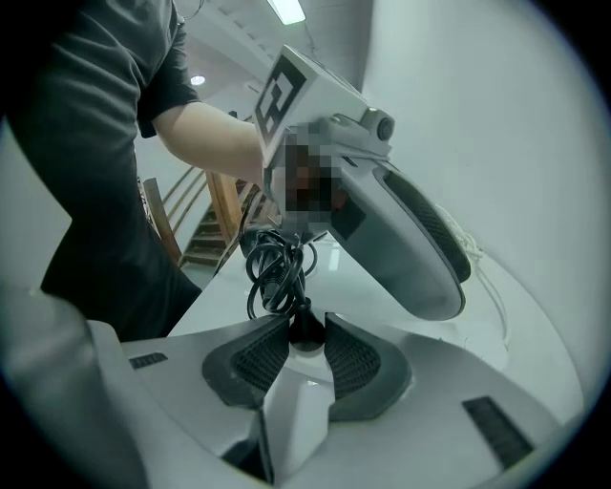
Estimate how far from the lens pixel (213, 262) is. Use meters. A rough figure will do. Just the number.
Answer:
1.58
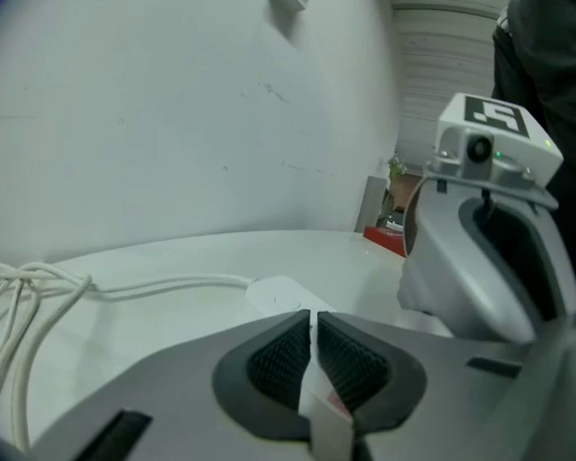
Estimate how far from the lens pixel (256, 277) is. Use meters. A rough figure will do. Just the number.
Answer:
0.21
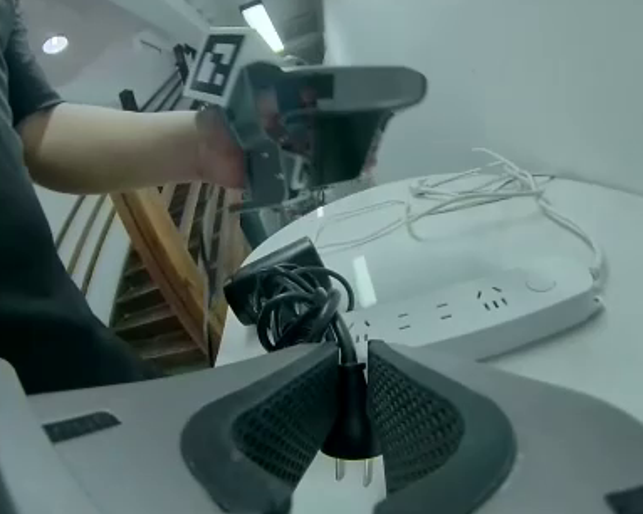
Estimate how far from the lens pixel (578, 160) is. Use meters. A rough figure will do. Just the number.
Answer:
0.25
